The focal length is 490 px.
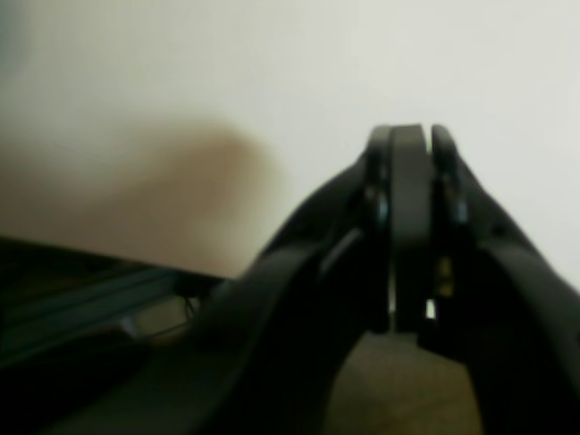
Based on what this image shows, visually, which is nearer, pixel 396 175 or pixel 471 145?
pixel 396 175

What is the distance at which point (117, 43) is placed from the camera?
0.735ft

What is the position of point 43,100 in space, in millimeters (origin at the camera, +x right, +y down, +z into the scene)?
(-103, -52, 237)

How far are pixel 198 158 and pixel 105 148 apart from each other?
4.3 centimetres

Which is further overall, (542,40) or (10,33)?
(10,33)

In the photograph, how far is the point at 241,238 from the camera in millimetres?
208

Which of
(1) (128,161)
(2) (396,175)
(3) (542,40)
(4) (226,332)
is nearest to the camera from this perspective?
(4) (226,332)

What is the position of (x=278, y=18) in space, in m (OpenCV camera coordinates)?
(-0.004, -0.081, 0.198)

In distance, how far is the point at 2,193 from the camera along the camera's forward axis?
247 mm

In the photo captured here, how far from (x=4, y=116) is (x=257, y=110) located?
4.59 inches

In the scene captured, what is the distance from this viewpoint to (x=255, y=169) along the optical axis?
20.5 cm

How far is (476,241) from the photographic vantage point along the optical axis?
7.8 cm

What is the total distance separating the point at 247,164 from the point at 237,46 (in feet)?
0.159

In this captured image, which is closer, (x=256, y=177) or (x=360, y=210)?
(x=360, y=210)

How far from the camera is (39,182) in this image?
240 millimetres

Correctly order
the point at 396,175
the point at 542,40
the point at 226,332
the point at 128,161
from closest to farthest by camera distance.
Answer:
the point at 226,332
the point at 396,175
the point at 542,40
the point at 128,161

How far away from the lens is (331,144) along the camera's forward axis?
0.628ft

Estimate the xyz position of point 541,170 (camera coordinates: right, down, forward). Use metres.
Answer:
(0.091, -0.017, 0.161)

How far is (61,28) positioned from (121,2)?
0.029 m

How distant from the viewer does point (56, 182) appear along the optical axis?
0.778 feet

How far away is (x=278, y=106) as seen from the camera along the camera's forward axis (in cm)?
19.9

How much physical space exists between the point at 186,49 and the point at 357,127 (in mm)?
81

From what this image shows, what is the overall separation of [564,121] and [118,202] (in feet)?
0.604
